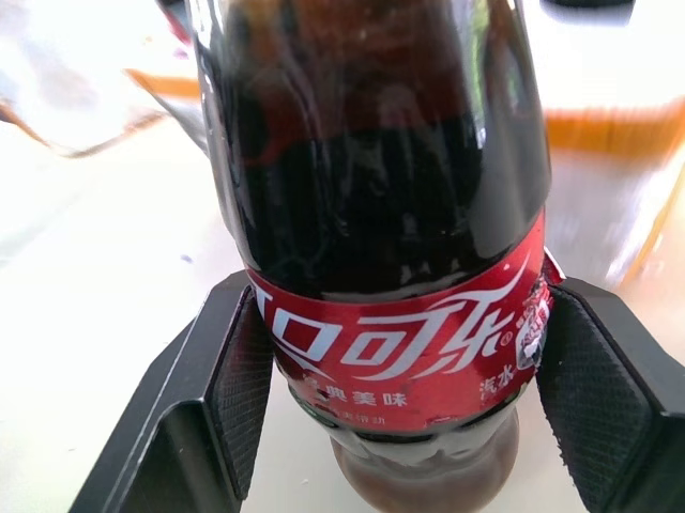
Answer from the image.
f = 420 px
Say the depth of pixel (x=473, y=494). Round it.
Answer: about 4 inches
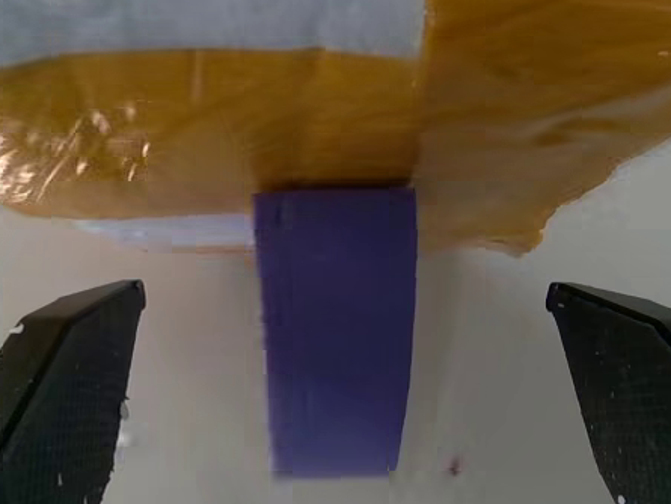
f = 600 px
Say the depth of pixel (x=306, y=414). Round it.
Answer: about 4 inches
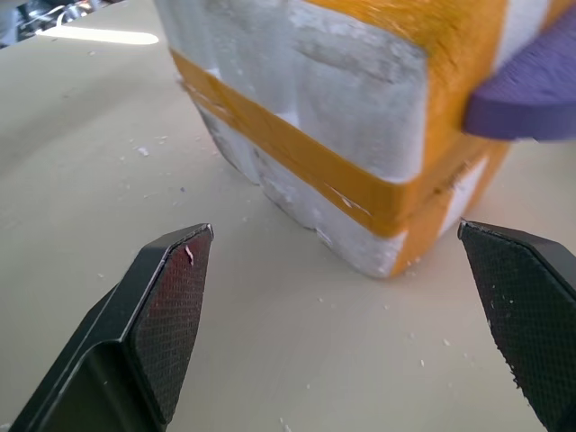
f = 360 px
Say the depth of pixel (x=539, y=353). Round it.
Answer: about 3 inches
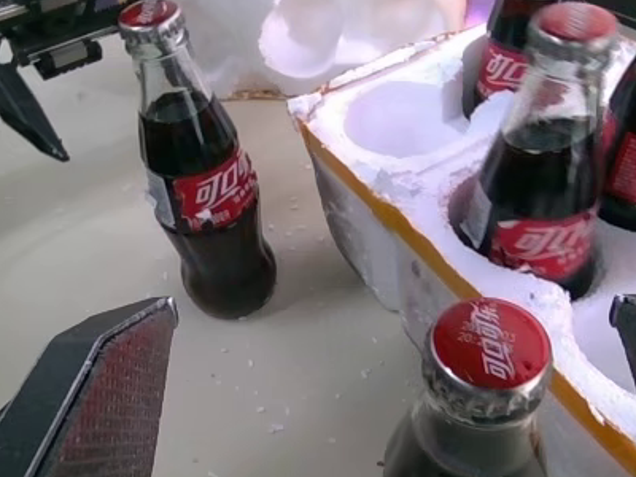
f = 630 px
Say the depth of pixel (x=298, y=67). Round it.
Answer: about 20 inches
